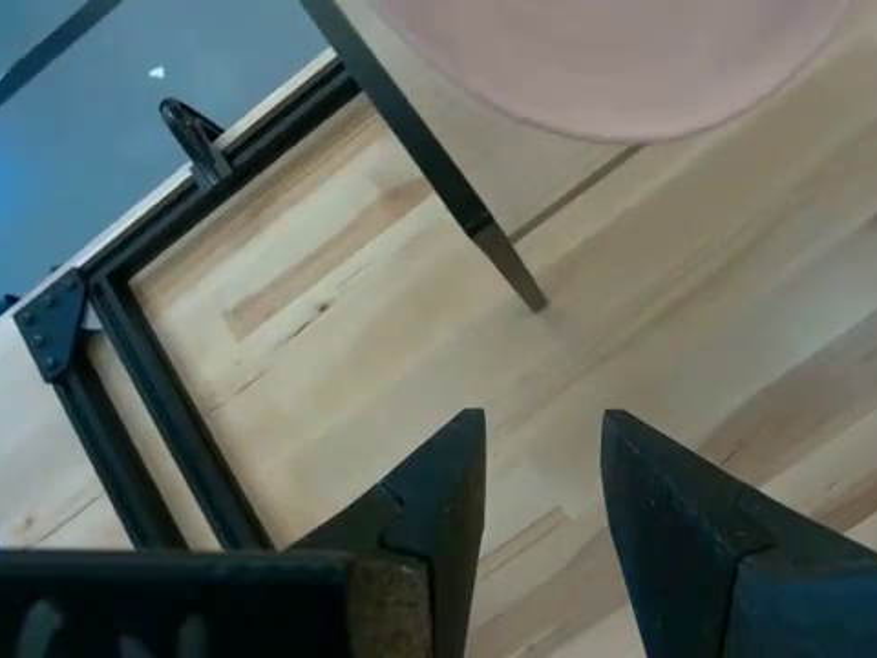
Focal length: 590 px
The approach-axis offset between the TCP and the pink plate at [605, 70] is 96 mm.
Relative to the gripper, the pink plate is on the right.
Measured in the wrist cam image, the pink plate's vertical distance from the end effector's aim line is 69 mm up.
